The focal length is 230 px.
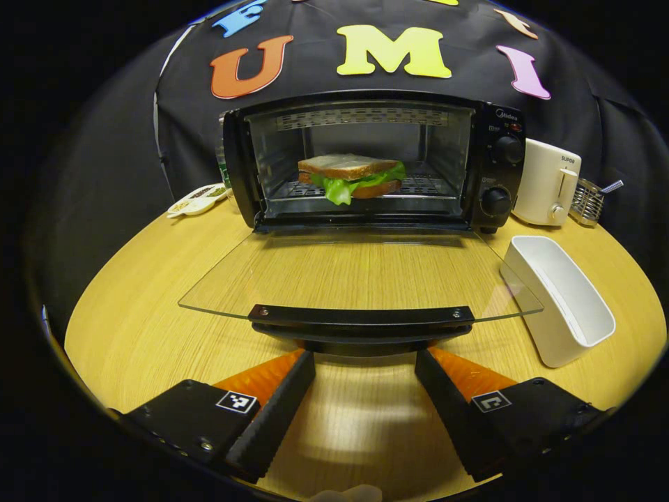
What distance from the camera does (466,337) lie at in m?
0.134

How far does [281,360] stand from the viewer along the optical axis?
11.9 centimetres

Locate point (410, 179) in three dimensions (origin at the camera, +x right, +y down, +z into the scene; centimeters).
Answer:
(10.6, -11.8, 29.1)

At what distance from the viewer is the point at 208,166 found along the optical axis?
2.064ft

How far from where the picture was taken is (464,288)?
6.79 inches

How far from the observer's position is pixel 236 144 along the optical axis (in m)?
0.207

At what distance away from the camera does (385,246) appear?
0.807ft

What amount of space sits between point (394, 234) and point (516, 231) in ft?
0.609

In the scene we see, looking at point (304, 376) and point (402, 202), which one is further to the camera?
point (402, 202)

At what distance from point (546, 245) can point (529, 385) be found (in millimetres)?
177

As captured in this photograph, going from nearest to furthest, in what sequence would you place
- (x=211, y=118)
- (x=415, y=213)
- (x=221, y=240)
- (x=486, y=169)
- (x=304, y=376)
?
(x=304, y=376) < (x=486, y=169) < (x=415, y=213) < (x=221, y=240) < (x=211, y=118)

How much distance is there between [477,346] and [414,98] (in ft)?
0.821

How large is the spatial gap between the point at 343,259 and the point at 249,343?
0.136 m

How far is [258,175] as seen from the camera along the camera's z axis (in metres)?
0.251

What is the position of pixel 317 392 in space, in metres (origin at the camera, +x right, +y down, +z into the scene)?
(-0.016, 0.107, 0.121)

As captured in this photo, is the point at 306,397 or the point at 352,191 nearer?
the point at 306,397

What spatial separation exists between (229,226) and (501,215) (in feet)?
1.289

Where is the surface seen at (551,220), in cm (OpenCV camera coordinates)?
(33.1, -5.9, 21.7)

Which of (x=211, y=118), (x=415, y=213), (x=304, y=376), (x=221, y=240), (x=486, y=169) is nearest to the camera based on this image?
(x=304, y=376)

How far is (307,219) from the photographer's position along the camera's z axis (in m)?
0.259

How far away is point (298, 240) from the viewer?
28.0 cm

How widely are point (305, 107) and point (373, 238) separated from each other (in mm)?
186
